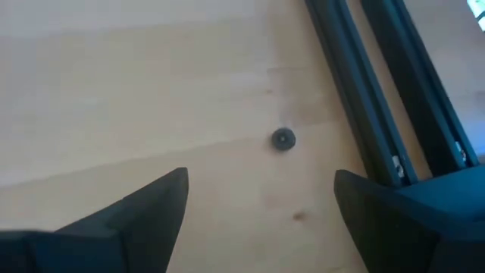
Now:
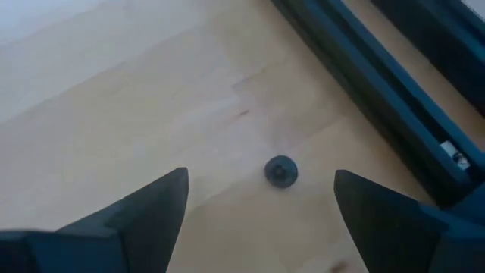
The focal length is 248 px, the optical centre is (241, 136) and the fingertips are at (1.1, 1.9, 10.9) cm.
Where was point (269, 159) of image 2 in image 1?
[278, 128]
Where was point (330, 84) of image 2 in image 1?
[332, 93]
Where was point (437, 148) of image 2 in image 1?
[389, 158]
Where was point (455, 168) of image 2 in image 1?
[395, 174]
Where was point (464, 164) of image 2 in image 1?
[401, 174]
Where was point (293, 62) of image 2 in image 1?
[313, 69]
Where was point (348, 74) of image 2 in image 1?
[348, 91]
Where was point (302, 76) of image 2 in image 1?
[316, 81]
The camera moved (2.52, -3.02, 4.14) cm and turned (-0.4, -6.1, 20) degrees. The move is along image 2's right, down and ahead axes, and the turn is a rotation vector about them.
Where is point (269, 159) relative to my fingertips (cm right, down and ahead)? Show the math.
Match in image 1: (278, 128)
Lens distortion: small
Without the rotation = (278, 128) rotated by (0.4, 6.1, -20) degrees = (300, 109)
Shift in y = 109 - 159 = -50 px
Pixels from centre = 109 - 136 = -27 px
Depth = (focal length × move down - pixels from centre × move ahead) / shift = (248 × (-3.02) - (-27) × 4.14) / (-50) = (-748.96 - (-111.78)) / (-50) = -637.18 / (-50) = 12.7 cm
Right of the camera = (x - centre x) × depth / focal length = (269 - 241) × 12.7 / 248 = 1.4 cm
Down from the camera = (y - centre y) × depth / focal length = (159 - 136) × 12.7 / 248 = 1.2 cm
Offset = (right, down, depth) - fingertips = (1.4, 1.2, 12.7) - (1.1, 1.9, 10.9) = (0.3, -0.7, 1.8) cm
Would the fingertips close on that exact spot? no
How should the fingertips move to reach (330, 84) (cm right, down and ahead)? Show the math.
Match in image 1: (332, 93)
Lens distortion: small
Without the rotation = (332, 93) rotated by (0.4, 6.1, -20) degrees = (341, 55)
Shift in y = 55 - 84 = -29 px
Pixels from centre = 55 - 136 = -81 px
Depth = (focal length × move down - pixels from centre × move ahead) / shift = (248 × (-3.02) - (-81) × 4.14) / (-29) = (-748.96 - (-335.34)) / (-29) = -413.62 / (-29) = 14.3 cm
Right of the camera = (x - centre x) × depth / focal length = (330 - 241) × 14.3 / 248 = 5.1 cm
Down from the camera = (y - centre y) × depth / focal length = (84 - 136) × 14.3 / 248 = -3.0 cm
Offset = (right, down, depth) - fingertips = (5.1, -3.0, 14.3) - (1.1, 1.9, 10.9) = (4.0, -4.9, 3.4) cm
Would the fingertips close on that exact spot? no
